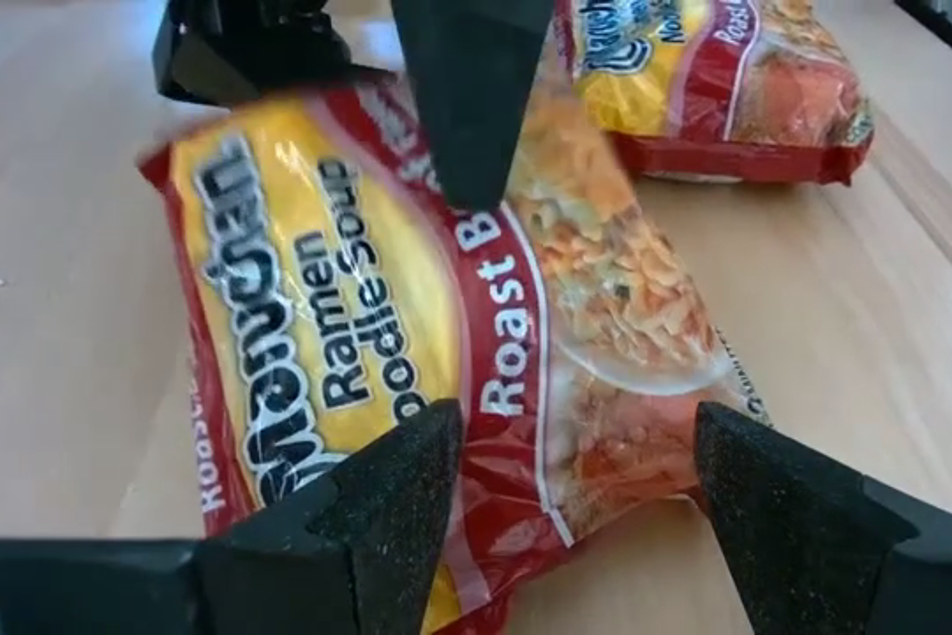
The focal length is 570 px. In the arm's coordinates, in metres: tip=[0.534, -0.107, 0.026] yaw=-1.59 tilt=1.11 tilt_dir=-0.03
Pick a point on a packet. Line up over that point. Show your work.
Packet: pixel (379, 300)
Where the gripper would land: (572, 422)
Gap right in the image ≈ -0.035 m
Gap up in the image ≈ 0.013 m
Image right, in the arm's axes = (cos(yaw), sin(yaw)) = (cos(-1.59), sin(-1.59)) = (-0.019, -1.000)
Image up, in the arm's axes = (-sin(yaw), cos(yaw)) = (1.000, -0.019)
Move = gap right · image right + gap up · image up = -0.035 · (-0.019, -1.000) + 0.013 · (1.000, -0.019) = (0.014, 0.035) m
Target = tip + move = (0.534, -0.107) + (0.014, 0.035) = (0.548, -0.072) m
Length of the move = √(0.014² + 0.035²) = 0.038 m
Lined up before the move (within 0.02 m)? 0.038 ≥ 0.02, so no
